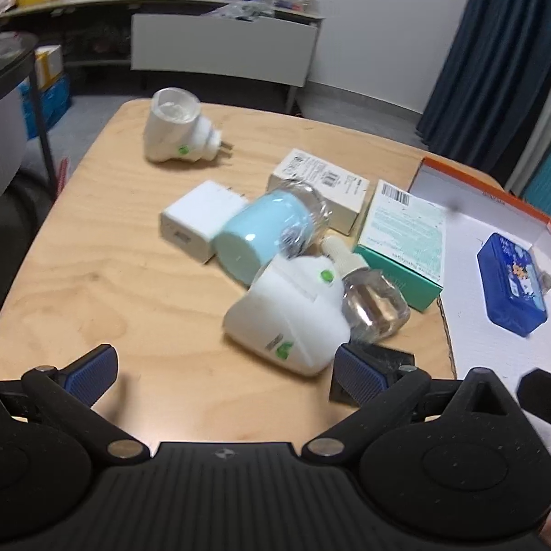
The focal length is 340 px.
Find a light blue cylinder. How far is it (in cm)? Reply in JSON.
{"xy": [265, 236], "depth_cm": 17.5}
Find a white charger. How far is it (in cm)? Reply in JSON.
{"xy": [199, 223], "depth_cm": 19.5}
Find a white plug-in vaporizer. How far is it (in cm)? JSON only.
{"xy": [287, 318], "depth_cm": 14.1}
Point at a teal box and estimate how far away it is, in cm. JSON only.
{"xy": [402, 250], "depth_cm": 19.9}
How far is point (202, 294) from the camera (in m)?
0.19
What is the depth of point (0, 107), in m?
0.37
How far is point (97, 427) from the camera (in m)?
0.06
